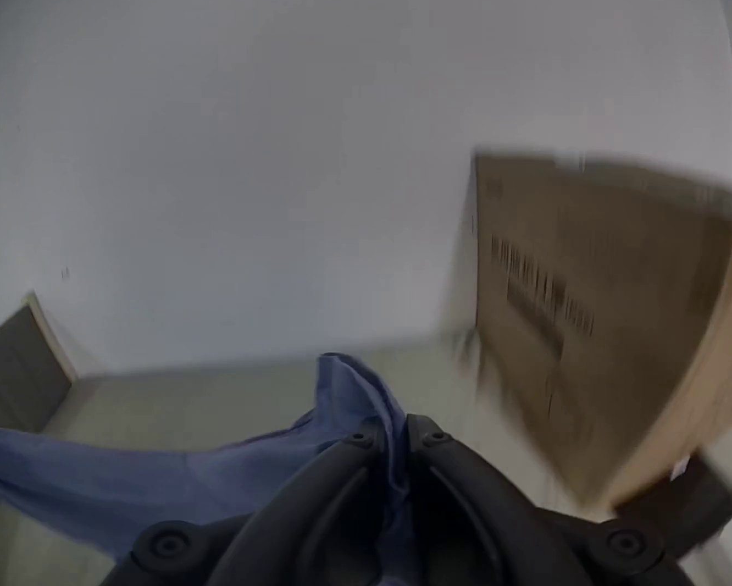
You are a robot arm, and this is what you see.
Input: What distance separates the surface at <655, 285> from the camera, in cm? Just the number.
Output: 20.9
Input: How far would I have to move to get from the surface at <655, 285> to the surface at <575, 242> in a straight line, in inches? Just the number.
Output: 5.7
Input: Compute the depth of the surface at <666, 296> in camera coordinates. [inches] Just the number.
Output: 7.7
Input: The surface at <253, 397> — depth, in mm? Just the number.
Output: 686
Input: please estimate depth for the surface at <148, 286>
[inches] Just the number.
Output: 29.4
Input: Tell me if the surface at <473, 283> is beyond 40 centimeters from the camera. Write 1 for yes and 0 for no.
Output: 1
